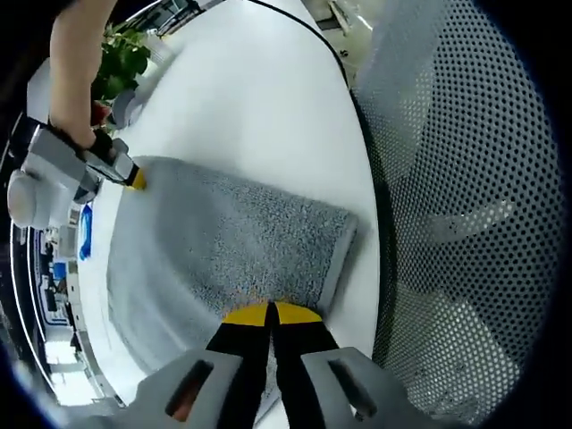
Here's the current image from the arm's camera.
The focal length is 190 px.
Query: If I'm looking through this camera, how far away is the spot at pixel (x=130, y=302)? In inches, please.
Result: 7.3 in.
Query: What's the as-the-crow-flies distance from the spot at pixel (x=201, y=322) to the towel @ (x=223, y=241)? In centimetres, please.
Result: They're about 7.4 cm apart.
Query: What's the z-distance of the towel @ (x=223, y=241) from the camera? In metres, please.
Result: 0.140 m, roughly.
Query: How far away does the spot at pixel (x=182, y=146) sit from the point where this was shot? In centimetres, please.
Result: It's roughly 19.8 cm from the lens.
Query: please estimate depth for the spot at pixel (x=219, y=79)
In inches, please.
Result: The camera is 8.1 in from the spot at pixel (x=219, y=79).
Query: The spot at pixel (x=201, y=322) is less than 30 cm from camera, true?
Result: Yes.
